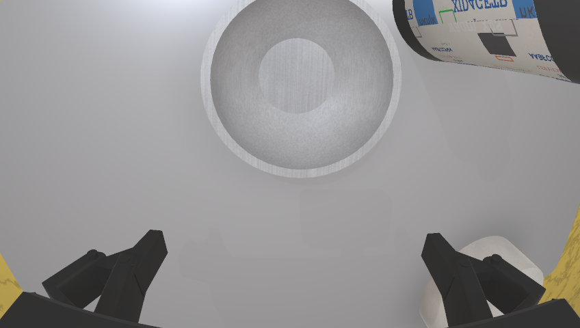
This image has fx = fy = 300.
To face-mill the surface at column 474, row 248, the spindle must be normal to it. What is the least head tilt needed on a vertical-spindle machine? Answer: about 90 degrees
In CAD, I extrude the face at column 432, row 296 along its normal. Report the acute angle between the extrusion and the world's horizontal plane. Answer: about 0 degrees
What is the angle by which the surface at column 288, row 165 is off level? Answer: about 81 degrees
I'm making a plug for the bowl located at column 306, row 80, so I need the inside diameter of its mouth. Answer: about 7.8 cm
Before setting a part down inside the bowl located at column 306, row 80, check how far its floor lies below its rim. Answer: about 2.8 cm
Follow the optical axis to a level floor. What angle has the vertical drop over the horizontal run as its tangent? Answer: about 69 degrees
